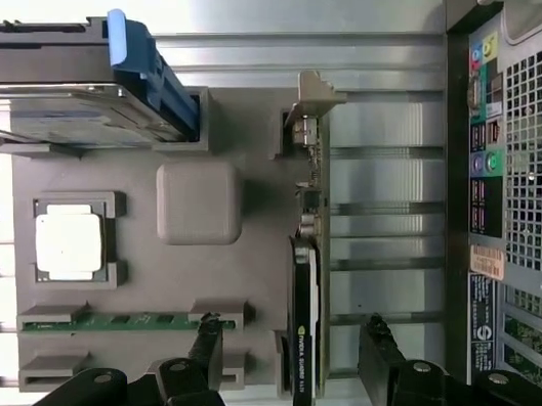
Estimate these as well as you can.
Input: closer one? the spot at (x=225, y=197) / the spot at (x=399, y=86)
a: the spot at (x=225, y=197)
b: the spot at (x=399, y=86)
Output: a
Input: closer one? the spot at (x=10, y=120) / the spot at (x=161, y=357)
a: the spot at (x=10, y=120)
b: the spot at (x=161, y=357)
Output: a
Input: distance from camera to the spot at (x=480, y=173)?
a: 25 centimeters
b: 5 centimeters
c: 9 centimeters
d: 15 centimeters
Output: a
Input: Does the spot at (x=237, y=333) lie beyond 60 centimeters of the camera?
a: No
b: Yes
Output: a
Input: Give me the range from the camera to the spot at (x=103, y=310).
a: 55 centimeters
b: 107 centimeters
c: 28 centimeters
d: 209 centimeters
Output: c
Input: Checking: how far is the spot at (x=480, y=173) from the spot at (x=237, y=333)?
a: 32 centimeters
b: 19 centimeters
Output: b
